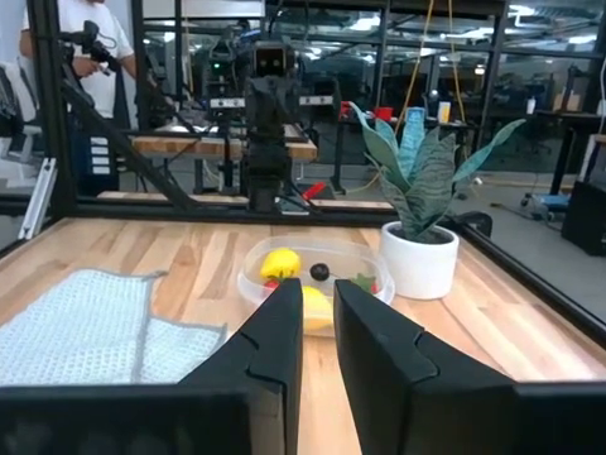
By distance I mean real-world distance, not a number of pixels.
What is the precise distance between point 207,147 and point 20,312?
4.650 feet

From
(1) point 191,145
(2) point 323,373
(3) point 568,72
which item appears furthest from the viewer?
(3) point 568,72

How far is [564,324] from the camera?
1.576 feet

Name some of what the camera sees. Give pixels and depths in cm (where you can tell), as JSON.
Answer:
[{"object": "container", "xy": [383, 283]}, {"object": "lemon", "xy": [280, 263], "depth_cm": 48.6}, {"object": "white pot", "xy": [419, 268], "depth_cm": 50.6}]

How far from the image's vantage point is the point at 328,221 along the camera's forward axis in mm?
760

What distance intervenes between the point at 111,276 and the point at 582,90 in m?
4.407

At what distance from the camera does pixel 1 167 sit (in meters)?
3.197

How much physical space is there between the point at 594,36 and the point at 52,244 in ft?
16.976

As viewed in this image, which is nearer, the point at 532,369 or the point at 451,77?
the point at 532,369

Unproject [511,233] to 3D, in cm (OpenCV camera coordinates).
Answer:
(173.6, 4.7, 347.3)

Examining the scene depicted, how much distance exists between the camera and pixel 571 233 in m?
3.255

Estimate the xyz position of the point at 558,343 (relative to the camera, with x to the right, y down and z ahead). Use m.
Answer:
(0.270, 0.122, 0.441)

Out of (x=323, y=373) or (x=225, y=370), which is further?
(x=323, y=373)

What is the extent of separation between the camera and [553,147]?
4595 mm

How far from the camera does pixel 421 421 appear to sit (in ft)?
0.197

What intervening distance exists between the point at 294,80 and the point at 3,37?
3866 mm

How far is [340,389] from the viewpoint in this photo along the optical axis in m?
0.350

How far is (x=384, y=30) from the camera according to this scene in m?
4.141
